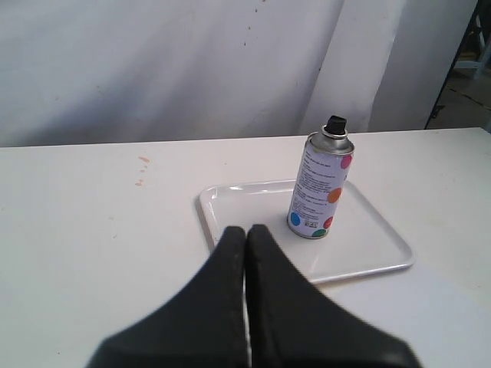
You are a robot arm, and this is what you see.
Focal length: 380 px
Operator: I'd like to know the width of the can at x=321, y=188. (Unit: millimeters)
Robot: 61 millimeters.
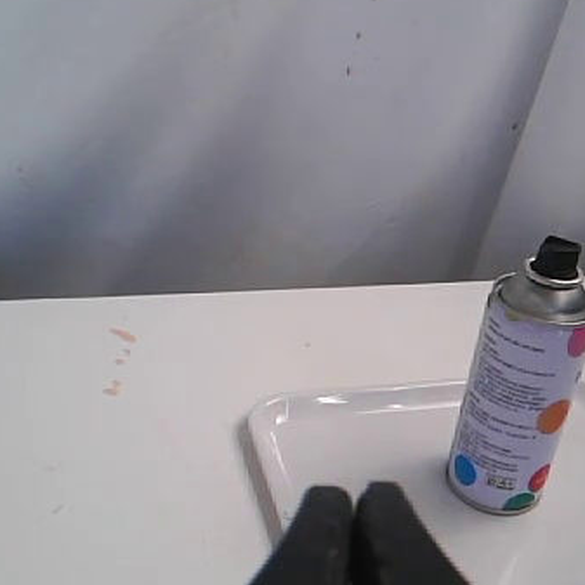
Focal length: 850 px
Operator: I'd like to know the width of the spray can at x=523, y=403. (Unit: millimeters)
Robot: 61 millimeters.
